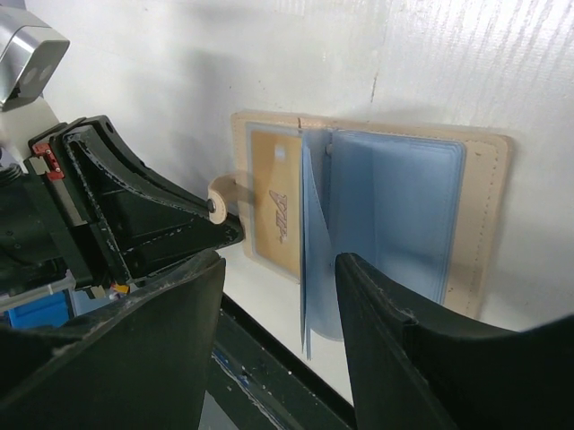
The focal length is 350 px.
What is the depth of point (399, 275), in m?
0.170
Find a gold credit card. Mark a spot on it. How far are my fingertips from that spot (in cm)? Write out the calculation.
Where the fingertips would meet: at (278, 256), depth ≈ 14.9 cm
Gold credit card: at (275, 152), depth ≈ 20.8 cm
Forward = object depth - fingertip depth = 20.8 - 14.9 = 5.9 cm
Right of the fingertips ≈ -0.3 cm
Down from the fingertips ≈ -5.4 cm
Distance = √(forward² + right² + down²) = √(5.9² + (-0.3)² + (-5.4)²) = 8.0 cm
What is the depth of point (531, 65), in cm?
11.8
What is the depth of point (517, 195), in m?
0.131
